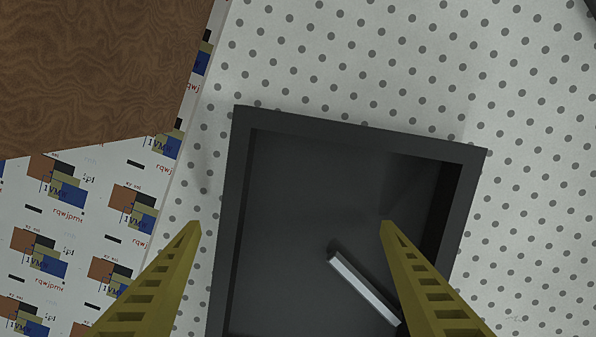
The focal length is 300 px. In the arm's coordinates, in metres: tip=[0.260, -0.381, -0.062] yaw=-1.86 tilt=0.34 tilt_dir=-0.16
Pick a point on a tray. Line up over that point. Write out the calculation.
Tray: at (324, 213)
Going straight down, the gripper lands at: (292, 219)
Offset right in the image ≈ 0.014 m
Offset up in the image ≈ 0.003 m
Image right, in the arm's axes = (cos(yaw), sin(yaw)) = (cos(-1.86), sin(-1.86)) = (-0.285, -0.958)
Image up, in the arm's axes = (-sin(yaw), cos(yaw)) = (0.958, -0.285)
Move = offset right × image right + offset up × image up = 0.014 × (-0.285, -0.958) + 0.003 × (0.958, -0.285) = (-0.001, -0.014) m
Goal = tip + move = (0.260, -0.381) + (-0.001, -0.014) = (0.259, -0.395) m
Length of the move = √((-0.001)² + (-0.014)²) = 0.014 m
Lined up before moving (within 0.02 m)? 0.014 < 0.02, so yes
